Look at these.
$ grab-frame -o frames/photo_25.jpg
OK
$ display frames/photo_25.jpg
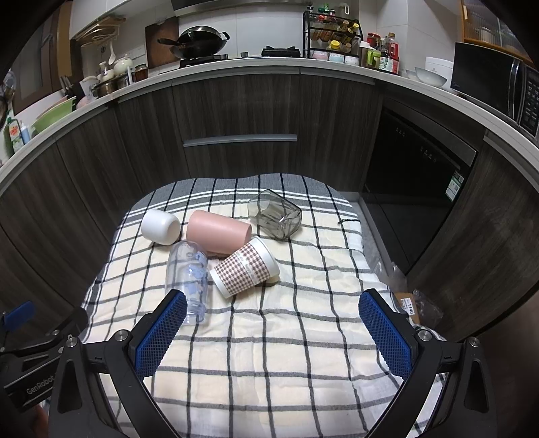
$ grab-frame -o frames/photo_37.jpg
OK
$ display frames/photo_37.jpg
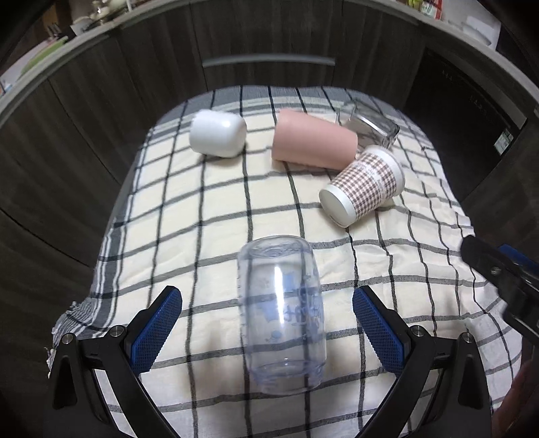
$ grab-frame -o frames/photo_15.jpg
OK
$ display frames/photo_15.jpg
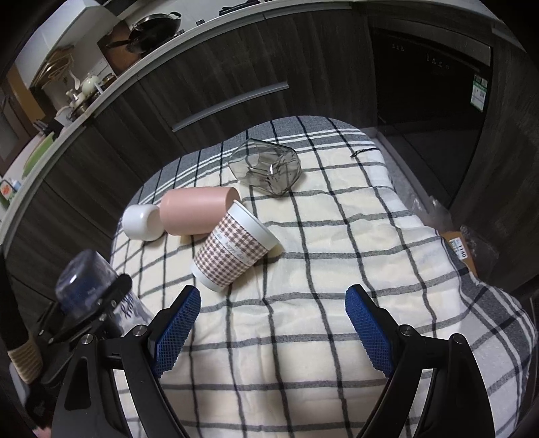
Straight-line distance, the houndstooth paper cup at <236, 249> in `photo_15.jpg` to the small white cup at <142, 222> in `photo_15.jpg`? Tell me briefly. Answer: About 20.0 cm.
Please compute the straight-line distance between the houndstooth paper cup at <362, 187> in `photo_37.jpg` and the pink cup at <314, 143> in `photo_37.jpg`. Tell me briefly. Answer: Roughly 8.1 cm in a straight line.
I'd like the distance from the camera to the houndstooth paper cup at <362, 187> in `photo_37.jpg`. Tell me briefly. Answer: 19.7 cm from the camera.
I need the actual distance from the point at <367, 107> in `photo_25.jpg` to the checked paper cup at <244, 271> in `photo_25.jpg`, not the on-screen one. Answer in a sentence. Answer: I get 96.5 cm.
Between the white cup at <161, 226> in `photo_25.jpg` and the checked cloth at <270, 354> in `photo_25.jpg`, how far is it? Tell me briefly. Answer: Just about 29.6 cm.
